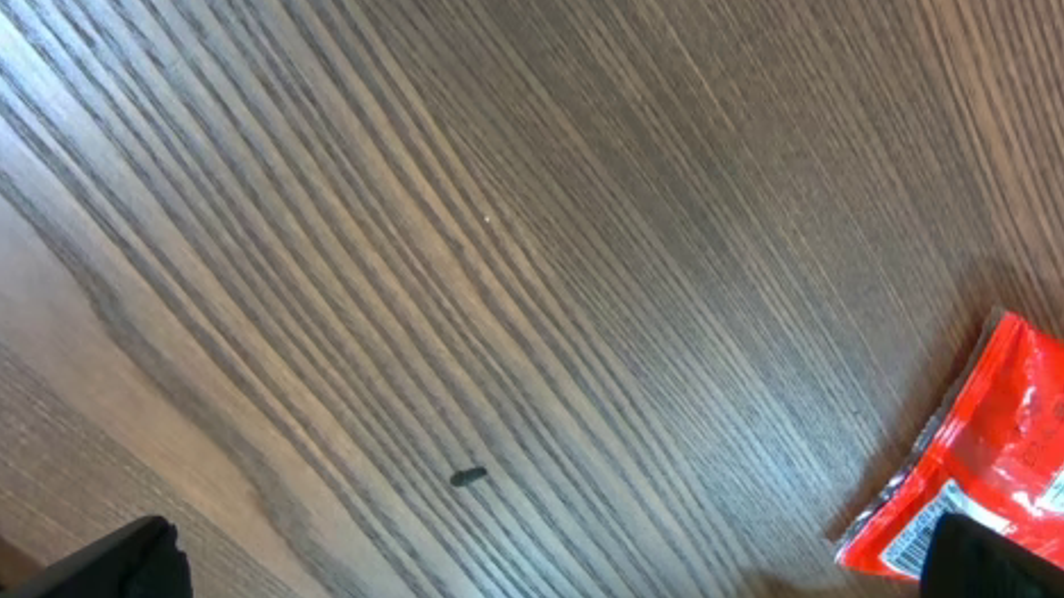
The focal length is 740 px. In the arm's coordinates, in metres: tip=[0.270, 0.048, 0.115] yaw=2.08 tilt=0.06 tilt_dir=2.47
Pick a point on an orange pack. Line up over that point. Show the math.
Orange pack: at (1058, 453)
Spot straight below the gripper: (530, 224)
Gap right in the picture ~ 0.171 m
Gap up in the picture ~ -0.075 m
Picture right, in the arm's axes = (cos(yaw), sin(yaw)) = (cos(2.08), sin(2.08)) = (-0.487, 0.873)
Picture up, in the arm's axes = (-sin(yaw), cos(yaw)) = (-0.873, -0.487)
Move = gap right * picture right + gap up * picture up = 0.171 * (-0.487, 0.873) + (-0.075) * (-0.873, -0.487) = (-0.018, 0.186) m
Goal = tip + move = (0.270, 0.048) + (-0.018, 0.186) = (0.252, 0.234) m
Distance to move = sqrt((-0.018)**2 + 0.186**2) = 0.187 m
Lined up before the move (within 0.02 m)? 0.187 >= 0.02, so no
